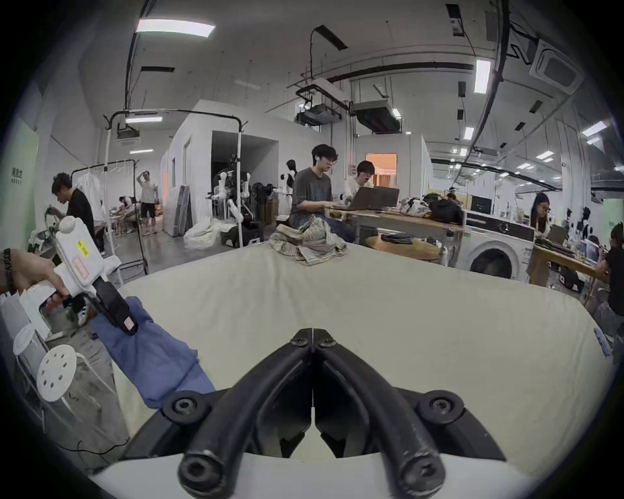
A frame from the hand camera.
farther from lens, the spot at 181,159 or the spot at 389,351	The spot at 181,159
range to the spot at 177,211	3.26 m
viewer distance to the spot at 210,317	0.38 m
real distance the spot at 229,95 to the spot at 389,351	6.51 m
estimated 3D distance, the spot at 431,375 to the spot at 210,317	0.48 m
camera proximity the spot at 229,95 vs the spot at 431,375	The spot at 431,375
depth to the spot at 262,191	4.31 m
